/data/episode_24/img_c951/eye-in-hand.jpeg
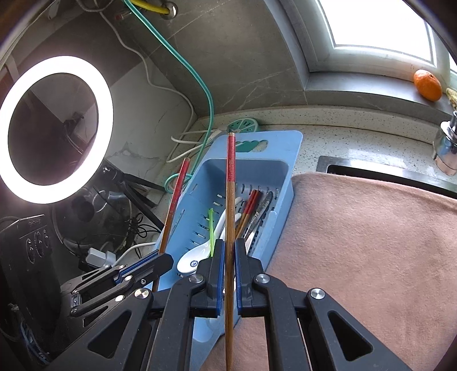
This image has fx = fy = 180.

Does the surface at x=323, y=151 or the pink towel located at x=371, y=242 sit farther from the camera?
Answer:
the surface at x=323, y=151
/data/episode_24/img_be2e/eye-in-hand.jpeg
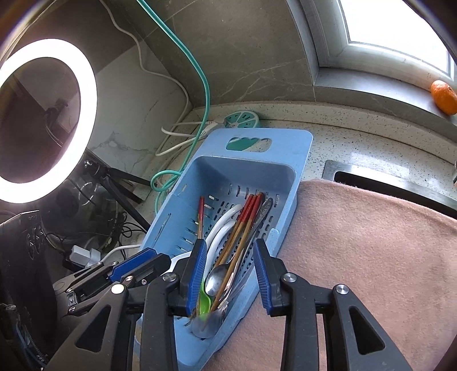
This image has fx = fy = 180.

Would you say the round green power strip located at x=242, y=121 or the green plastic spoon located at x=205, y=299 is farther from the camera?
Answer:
the round green power strip
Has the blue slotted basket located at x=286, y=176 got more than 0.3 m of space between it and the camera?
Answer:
no
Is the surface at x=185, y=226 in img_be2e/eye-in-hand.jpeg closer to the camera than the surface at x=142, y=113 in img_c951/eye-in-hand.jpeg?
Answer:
yes
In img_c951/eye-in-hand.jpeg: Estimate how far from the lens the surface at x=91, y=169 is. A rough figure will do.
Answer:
about 0.25 m
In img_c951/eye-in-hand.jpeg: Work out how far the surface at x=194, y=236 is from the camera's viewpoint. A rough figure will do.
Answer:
about 0.32 m
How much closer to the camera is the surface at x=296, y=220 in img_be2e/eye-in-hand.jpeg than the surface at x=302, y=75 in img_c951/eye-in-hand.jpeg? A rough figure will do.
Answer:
0.07 m
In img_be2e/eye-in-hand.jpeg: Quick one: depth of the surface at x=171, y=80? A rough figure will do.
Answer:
about 0.38 m
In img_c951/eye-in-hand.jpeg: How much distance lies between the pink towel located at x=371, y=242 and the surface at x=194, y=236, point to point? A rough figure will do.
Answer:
about 0.29 m
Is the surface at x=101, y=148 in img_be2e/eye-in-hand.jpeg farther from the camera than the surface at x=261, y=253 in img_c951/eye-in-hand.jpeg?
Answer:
yes
